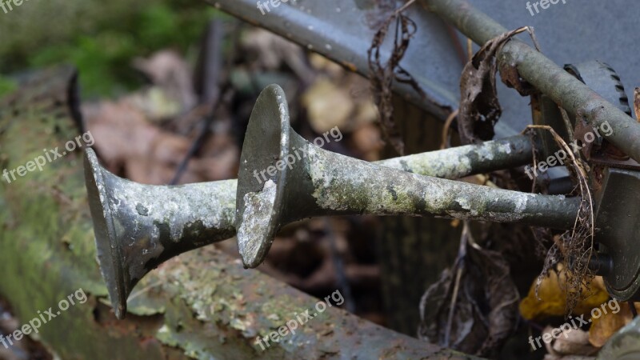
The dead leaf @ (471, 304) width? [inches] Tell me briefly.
roughly 1.8 inches
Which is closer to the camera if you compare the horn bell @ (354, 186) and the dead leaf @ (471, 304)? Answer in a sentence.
The horn bell is in front.
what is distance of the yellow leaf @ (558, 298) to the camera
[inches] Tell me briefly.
About 22.3 inches.
